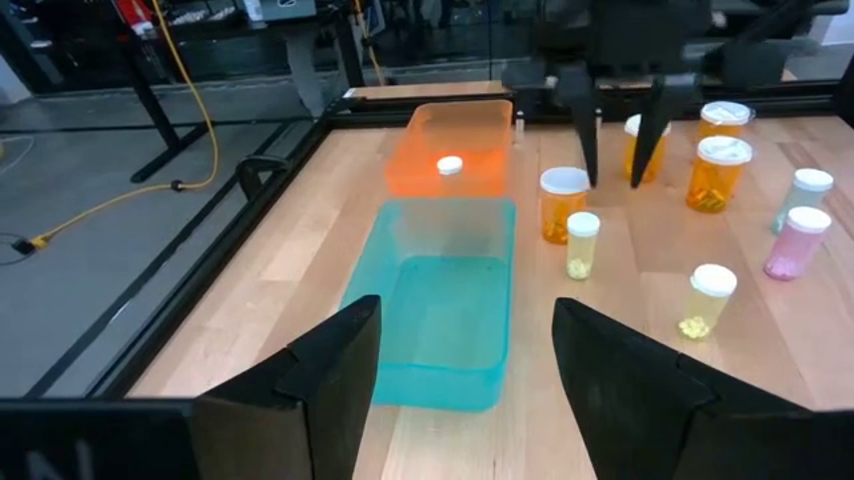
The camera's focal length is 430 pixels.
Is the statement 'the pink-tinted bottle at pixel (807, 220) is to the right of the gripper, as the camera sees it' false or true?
True.
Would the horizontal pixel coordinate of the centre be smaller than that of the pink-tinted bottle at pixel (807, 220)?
Yes.
